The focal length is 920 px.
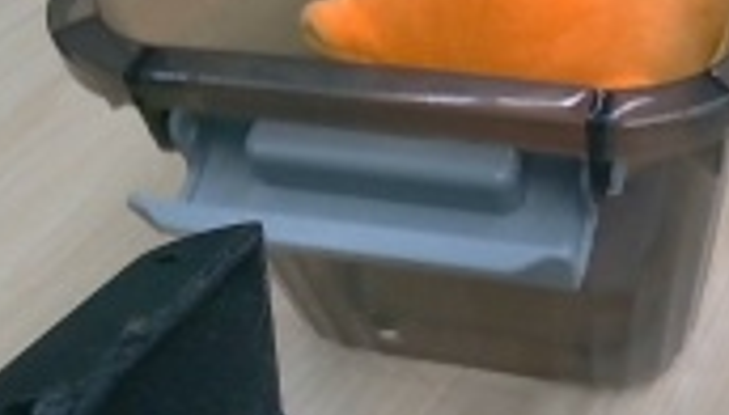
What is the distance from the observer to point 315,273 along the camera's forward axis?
0.259m

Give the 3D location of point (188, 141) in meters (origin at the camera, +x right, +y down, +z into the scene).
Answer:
(-0.036, -0.014, 0.208)

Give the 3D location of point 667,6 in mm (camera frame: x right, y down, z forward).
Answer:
(86, -58, 252)

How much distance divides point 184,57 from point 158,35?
0.151 ft

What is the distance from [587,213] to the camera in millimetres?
177

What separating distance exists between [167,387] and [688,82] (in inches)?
4.53

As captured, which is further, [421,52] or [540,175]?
[421,52]

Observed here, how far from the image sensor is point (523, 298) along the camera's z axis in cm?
23.7

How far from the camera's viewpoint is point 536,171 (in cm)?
18.4

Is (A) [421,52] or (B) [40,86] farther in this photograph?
(B) [40,86]

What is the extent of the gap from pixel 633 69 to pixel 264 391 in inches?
7.02

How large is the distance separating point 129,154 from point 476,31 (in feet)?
0.590

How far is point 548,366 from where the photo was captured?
0.264 meters

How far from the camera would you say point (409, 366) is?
0.288 meters

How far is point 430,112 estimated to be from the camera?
174 mm

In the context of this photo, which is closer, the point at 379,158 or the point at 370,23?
the point at 379,158

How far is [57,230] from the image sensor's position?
0.362m

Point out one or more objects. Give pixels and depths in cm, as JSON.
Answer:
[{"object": "grey latch", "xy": [379, 196], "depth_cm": 19.1}]
